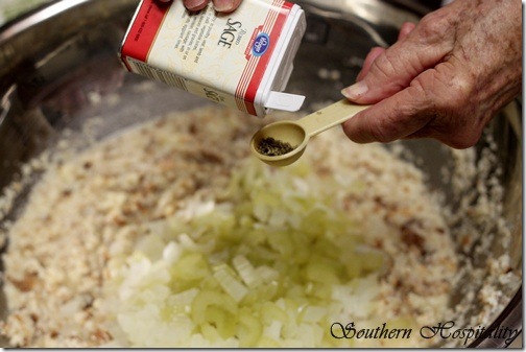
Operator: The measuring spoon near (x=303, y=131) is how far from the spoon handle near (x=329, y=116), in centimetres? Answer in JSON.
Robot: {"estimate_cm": 1.5}
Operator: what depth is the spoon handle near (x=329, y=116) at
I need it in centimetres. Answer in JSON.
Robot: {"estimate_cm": 39.8}
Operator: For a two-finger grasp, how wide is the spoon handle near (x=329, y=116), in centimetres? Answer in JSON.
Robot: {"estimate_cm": 1.0}
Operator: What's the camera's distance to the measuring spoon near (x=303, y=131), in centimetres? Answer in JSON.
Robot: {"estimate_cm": 39.7}
